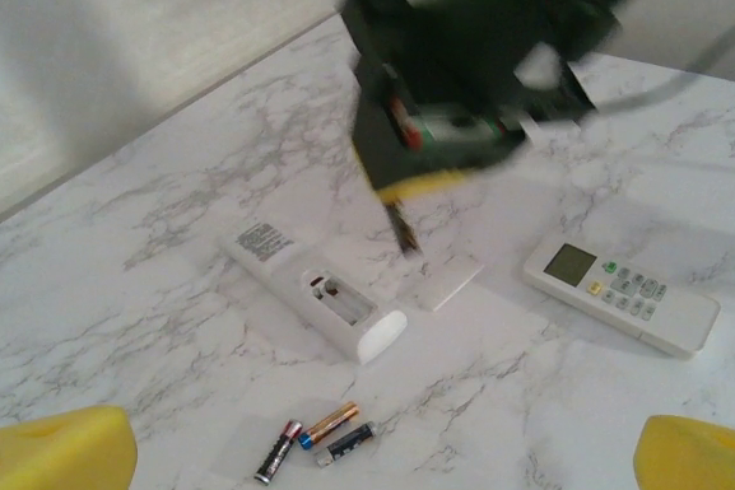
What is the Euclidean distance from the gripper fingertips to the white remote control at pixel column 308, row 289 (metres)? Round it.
roughly 0.29 m
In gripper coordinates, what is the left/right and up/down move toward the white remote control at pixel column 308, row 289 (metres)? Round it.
left: 0.06 m / down: 0.12 m
